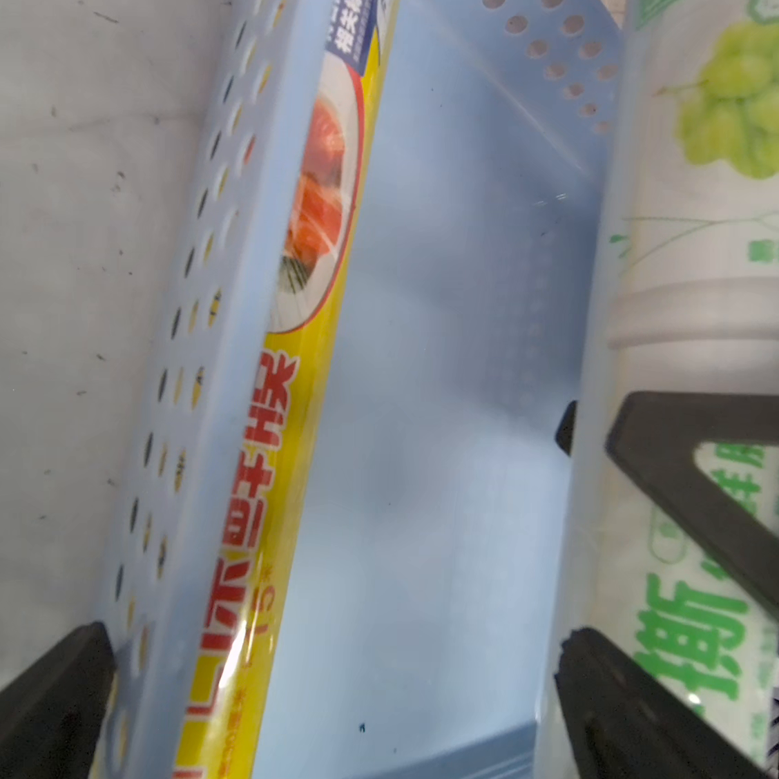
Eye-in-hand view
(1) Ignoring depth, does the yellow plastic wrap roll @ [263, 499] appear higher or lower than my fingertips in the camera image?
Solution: higher
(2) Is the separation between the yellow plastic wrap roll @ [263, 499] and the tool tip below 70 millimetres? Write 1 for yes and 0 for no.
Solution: 1
